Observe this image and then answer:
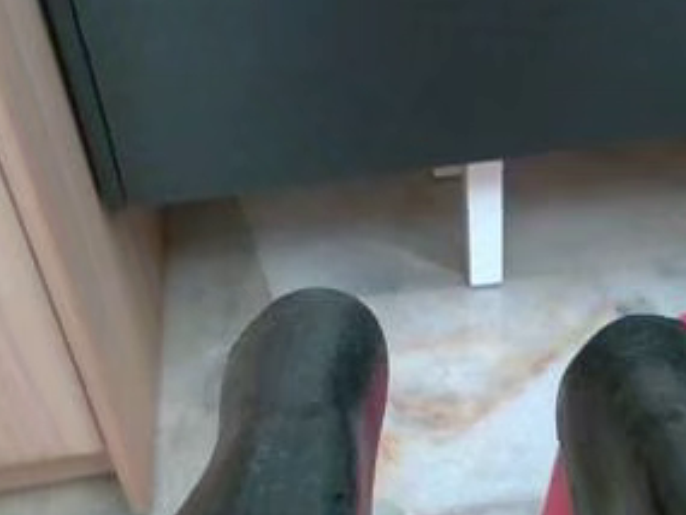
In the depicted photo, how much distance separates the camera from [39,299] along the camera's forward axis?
70.5cm

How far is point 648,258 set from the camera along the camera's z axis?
42.01 inches

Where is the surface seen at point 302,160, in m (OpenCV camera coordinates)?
(-0.034, -0.083, 0.852)

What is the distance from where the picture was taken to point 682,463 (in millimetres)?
72

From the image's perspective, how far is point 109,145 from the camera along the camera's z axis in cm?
82.0

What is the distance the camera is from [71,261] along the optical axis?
2.356 feet

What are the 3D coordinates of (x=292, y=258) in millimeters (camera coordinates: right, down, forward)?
(-56, 2, 1129)

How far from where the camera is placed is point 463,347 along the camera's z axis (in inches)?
38.70

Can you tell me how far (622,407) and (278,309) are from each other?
3.7 cm

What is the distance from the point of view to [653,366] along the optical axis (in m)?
0.088

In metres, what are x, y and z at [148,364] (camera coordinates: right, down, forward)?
(-0.184, 0.102, 0.941)

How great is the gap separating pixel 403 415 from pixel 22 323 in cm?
36.4

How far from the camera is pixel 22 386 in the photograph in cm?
74.8

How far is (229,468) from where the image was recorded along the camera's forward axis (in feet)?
0.241

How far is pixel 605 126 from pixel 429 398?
0.982 ft

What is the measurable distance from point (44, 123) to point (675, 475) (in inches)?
27.05
